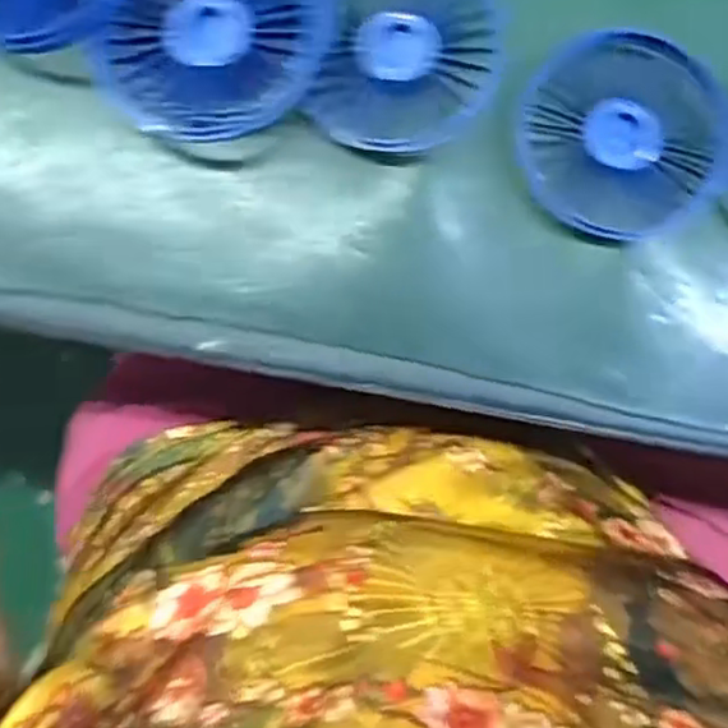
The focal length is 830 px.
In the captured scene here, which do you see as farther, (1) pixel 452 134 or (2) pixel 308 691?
(1) pixel 452 134

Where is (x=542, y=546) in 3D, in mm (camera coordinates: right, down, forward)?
(66, 65, 308)

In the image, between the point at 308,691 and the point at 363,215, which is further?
the point at 363,215

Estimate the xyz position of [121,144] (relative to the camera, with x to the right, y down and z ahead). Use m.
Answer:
(-0.098, -0.091, 0.345)

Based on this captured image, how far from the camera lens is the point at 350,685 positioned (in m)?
0.23

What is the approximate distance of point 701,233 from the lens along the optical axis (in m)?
0.34

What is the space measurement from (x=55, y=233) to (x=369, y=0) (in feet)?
0.53

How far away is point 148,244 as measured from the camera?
1.168 ft

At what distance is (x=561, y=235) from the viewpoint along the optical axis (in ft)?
1.14

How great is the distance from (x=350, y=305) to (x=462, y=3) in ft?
0.44

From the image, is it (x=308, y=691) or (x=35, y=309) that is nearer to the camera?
(x=308, y=691)

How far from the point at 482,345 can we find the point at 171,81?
164mm

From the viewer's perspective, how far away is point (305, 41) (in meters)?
0.32

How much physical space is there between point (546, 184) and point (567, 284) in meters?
0.04

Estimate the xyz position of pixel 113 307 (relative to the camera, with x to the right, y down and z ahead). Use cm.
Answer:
(-10.3, -2.6, 35.7)

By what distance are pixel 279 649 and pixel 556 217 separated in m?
0.20

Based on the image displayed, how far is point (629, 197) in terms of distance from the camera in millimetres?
341

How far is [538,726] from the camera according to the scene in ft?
0.77

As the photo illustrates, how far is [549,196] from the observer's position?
0.34 m

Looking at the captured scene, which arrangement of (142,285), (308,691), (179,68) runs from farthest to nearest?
(142,285) > (179,68) > (308,691)

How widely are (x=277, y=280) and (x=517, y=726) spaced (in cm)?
18.6

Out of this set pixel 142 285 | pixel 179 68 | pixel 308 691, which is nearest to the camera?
pixel 308 691

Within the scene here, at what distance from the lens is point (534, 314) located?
351mm
